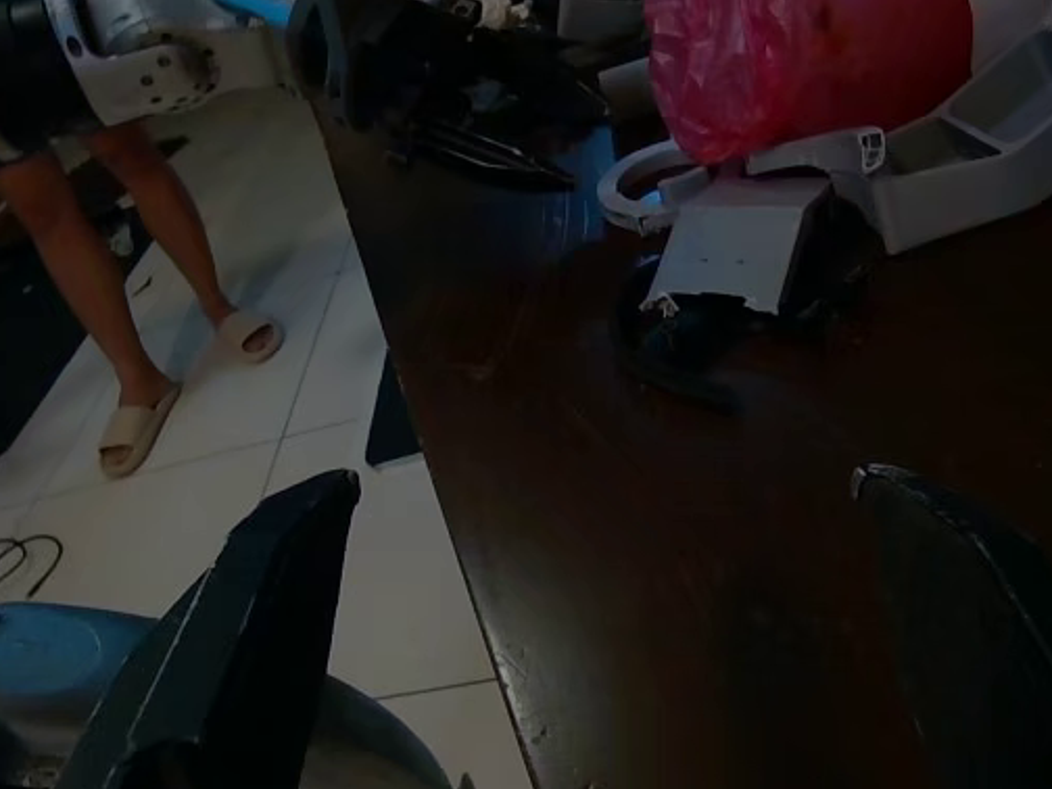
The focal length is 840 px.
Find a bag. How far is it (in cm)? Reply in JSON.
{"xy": [813, 9], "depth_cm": 31.3}
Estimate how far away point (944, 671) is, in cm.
8.6
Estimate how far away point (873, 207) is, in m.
0.301
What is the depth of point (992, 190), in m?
0.286
